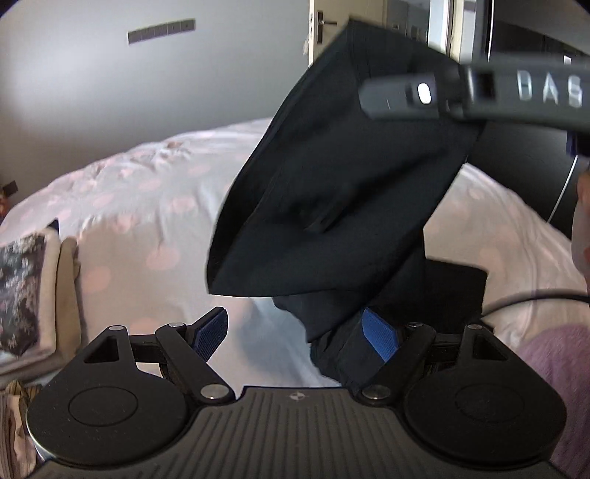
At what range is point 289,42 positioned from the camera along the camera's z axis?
5.166ft

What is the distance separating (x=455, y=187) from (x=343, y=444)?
88.6cm

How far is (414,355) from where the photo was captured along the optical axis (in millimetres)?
79

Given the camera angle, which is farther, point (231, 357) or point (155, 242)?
point (155, 242)

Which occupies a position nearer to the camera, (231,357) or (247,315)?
(231,357)

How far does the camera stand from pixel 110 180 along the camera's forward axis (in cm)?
74.5

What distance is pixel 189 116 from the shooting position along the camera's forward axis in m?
1.61

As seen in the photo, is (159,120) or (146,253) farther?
(159,120)

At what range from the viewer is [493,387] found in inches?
2.09

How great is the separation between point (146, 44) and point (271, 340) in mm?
1841

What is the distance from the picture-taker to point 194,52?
1.36 meters

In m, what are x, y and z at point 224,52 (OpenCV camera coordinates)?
(-0.481, -1.295, 1.449)

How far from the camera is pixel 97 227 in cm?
56.2

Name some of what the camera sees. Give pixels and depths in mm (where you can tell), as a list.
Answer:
- black garment (332, 184)
- bed (155, 191): 686 mm

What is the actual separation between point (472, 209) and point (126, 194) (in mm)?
998

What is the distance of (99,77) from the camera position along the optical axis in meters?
1.13

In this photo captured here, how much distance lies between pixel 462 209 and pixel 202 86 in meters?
1.69

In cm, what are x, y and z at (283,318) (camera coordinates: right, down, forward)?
(-2.0, 11.1, 41.2)
